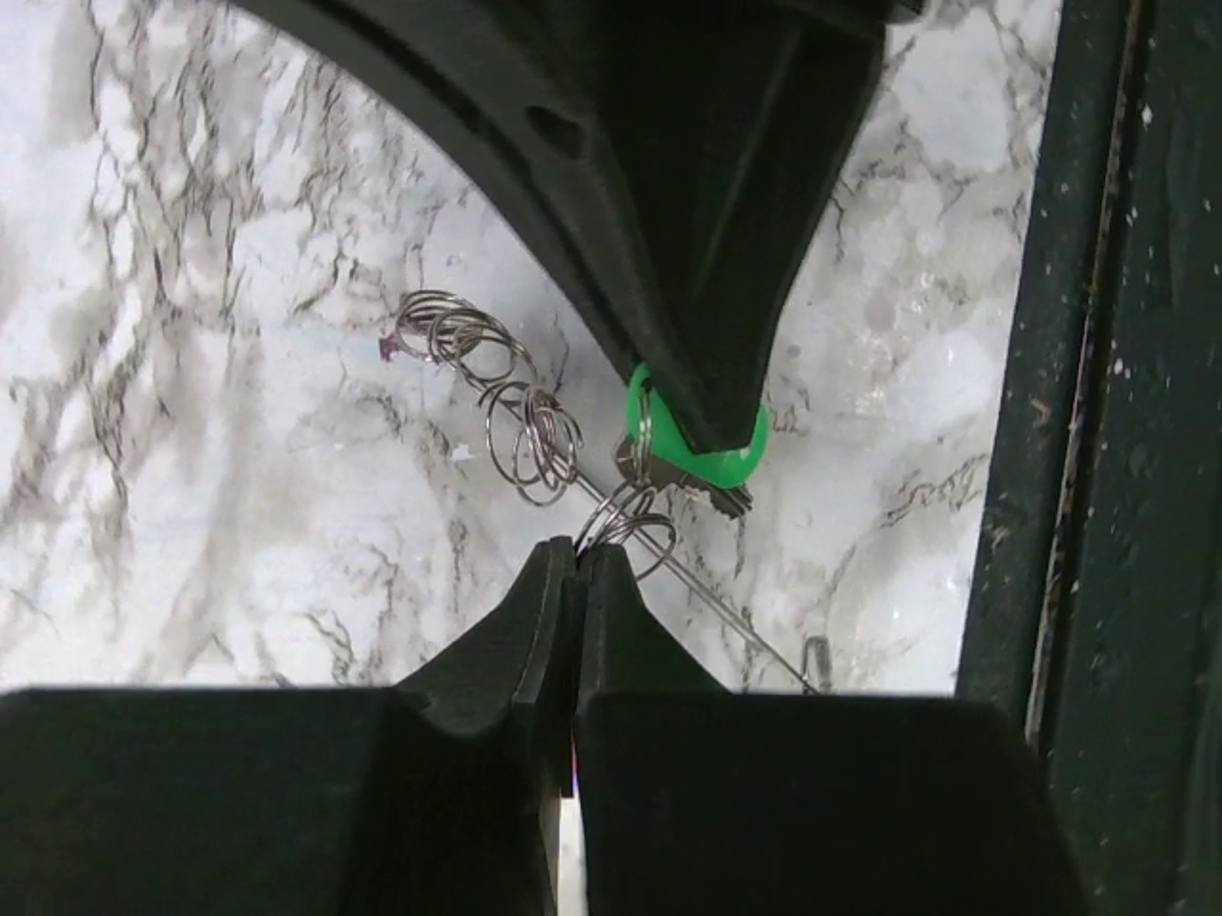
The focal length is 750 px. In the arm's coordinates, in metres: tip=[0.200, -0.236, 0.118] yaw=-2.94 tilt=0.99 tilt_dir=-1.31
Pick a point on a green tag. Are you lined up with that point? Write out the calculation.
Green tag: pixel (728, 468)
Going straight down, the gripper lands at: (626, 559)
Error right in the image ≈ 0.030 m
Error up in the image ≈ 0.020 m
Image right, in the arm's axes = (cos(yaw), sin(yaw)) = (cos(-2.94), sin(-2.94)) = (-0.980, -0.200)
Image up, in the arm's axes = (-sin(yaw), cos(yaw)) = (0.200, -0.980)
Move = error right × image right + error up × image up = 0.030 × (-0.980, -0.200) + 0.020 × (0.200, -0.980) = (-0.025, -0.026) m
New position = tip + move = (0.200, -0.236) + (-0.025, -0.026) = (0.175, -0.262) m
Distance to move = √((-0.025)² + (-0.026)²) = 0.036 m
Lined up (within 0.02 m)? 0.036 ≥ 0.02, so no
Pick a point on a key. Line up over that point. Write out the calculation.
Key: pixel (663, 476)
Going straight down, the gripper lands at: (626, 559)
Error right in the image ≈ 0.016 m
Error up in the image ≈ 0.018 m
Image right, in the arm's axes = (cos(yaw), sin(yaw)) = (cos(-2.94), sin(-2.94)) = (-0.980, -0.200)
Image up, in the arm's axes = (-sin(yaw), cos(yaw)) = (0.200, -0.980)
Move = error right × image right + error up × image up = 0.016 × (-0.980, -0.200) + 0.018 × (0.200, -0.980) = (-0.012, -0.021) m
New position = tip + move = (0.200, -0.236) + (-0.012, -0.021) = (0.188, -0.257) m
Distance to move = √((-0.012)² + (-0.021)²) = 0.024 m
Lined up before the move (within 0.02 m)? 0.024 ≥ 0.02, so no
